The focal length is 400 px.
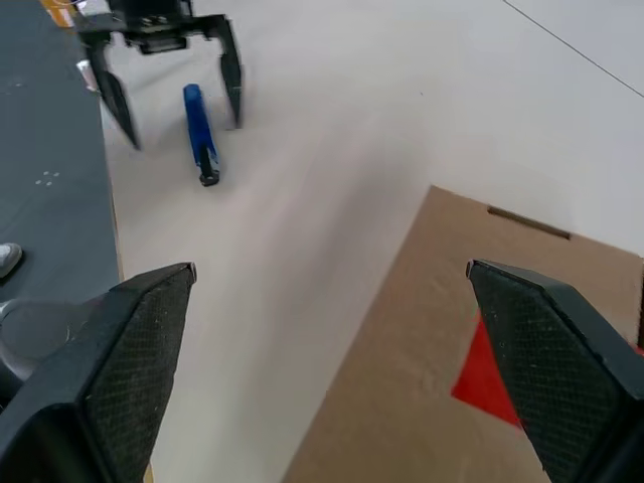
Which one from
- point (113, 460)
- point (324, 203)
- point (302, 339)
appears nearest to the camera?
point (113, 460)

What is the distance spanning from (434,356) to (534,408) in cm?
7.1

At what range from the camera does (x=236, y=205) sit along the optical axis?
0.849ft

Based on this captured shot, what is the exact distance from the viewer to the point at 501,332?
87 millimetres

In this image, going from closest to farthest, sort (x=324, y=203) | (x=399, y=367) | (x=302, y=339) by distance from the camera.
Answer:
(x=399, y=367) → (x=302, y=339) → (x=324, y=203)

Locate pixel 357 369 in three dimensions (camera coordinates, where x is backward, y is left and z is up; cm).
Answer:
(-14.6, -1.5, -4.7)

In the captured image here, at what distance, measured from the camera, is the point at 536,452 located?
0.074 m

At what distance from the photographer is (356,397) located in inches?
5.51

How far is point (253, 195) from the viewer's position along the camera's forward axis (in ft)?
0.860

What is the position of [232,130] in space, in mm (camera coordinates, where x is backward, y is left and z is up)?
(-298, 63, 84)

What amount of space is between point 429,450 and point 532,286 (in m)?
0.076

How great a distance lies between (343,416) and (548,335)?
86 mm

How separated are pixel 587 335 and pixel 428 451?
0.081 metres

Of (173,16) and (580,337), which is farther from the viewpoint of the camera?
(173,16)

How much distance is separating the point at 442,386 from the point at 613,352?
83 mm

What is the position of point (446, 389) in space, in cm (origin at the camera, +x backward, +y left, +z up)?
(-13.7, -4.5, -5.1)

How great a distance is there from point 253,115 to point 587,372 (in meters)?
0.287

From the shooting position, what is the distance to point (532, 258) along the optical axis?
163 millimetres

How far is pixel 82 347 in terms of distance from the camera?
0.060m

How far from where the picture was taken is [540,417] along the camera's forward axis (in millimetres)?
72

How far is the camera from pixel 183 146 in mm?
292

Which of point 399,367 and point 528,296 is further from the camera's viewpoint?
point 399,367
